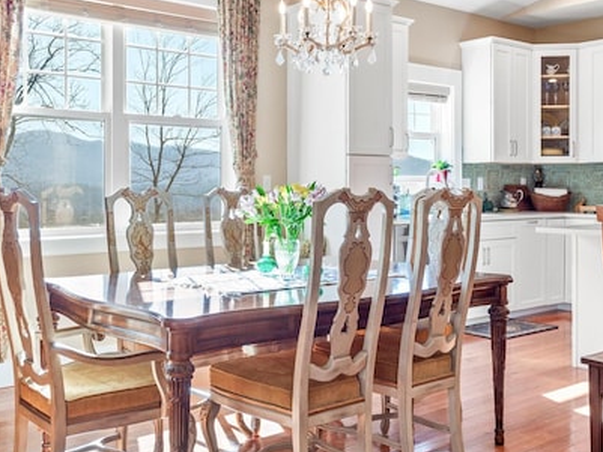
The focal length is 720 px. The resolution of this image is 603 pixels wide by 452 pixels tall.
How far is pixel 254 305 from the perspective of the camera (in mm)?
2568

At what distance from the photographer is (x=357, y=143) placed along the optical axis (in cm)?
528

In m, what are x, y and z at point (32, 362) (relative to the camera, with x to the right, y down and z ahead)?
(-0.92, 0.47, 2.45)

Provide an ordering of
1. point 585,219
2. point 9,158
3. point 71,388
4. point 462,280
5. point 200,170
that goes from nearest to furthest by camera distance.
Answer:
point 71,388
point 462,280
point 9,158
point 200,170
point 585,219

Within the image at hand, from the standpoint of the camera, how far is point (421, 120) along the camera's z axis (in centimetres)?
674

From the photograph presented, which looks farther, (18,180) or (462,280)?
(18,180)

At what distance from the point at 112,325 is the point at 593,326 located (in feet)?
11.1

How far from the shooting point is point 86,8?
435cm

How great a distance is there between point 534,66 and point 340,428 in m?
5.09

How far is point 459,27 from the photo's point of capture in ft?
22.6

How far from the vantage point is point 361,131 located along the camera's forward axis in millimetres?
5315

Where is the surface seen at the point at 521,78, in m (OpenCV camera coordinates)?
(2.10, -1.42, 7.05)

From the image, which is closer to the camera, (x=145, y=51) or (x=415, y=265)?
(x=415, y=265)

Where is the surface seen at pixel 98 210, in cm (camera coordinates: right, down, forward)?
(-131, -10, 460)

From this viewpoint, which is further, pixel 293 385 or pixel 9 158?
pixel 9 158

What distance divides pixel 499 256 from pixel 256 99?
2.69 metres

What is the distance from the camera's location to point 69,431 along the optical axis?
235 centimetres

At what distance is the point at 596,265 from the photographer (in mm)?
4757

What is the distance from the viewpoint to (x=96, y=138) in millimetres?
4569

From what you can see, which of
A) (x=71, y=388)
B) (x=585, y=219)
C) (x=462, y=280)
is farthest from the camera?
(x=585, y=219)

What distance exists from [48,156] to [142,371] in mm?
2209

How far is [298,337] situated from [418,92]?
14.6 feet

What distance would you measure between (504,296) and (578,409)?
990 mm
